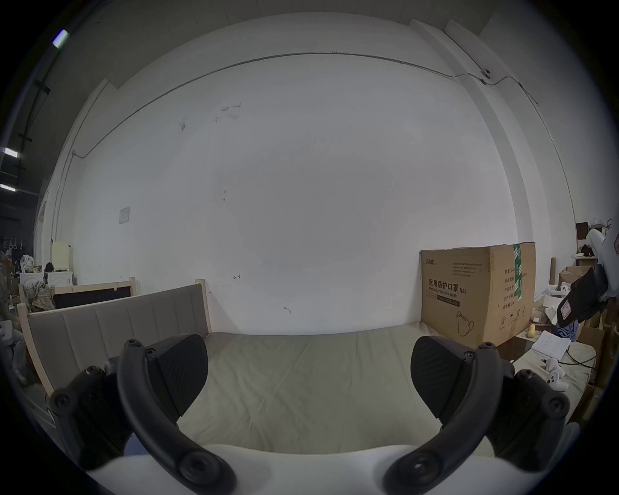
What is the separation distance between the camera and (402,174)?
1148 mm

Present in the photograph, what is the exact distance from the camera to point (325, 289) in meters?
1.136

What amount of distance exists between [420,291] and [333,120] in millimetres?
1420

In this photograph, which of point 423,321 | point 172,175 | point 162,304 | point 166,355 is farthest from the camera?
point 172,175

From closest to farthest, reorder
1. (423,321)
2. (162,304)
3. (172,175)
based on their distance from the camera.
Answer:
1. (162,304)
2. (423,321)
3. (172,175)

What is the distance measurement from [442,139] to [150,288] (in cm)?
286.2

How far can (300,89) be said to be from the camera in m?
1.216

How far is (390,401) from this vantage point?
0.421 m

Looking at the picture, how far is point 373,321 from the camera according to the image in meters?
1.114

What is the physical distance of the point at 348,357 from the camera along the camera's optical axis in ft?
2.518

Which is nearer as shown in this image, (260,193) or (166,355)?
(166,355)

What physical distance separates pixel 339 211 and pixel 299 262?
0.412m

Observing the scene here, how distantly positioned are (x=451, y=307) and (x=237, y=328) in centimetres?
134.5

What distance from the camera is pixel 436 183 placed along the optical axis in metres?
1.134

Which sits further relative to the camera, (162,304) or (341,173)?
(341,173)

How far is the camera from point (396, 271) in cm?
112.6

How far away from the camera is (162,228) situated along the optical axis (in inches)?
46.97

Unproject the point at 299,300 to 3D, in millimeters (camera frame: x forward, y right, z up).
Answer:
(1137, -69, -331)

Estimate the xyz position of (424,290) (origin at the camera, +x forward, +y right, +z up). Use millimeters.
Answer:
(1079, 782, -292)

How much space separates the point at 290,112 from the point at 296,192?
71.8 cm

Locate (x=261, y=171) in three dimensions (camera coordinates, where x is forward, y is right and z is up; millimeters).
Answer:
(1186, -340, 541)

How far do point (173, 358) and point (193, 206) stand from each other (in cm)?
145.3

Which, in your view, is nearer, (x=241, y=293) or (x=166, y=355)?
(x=166, y=355)
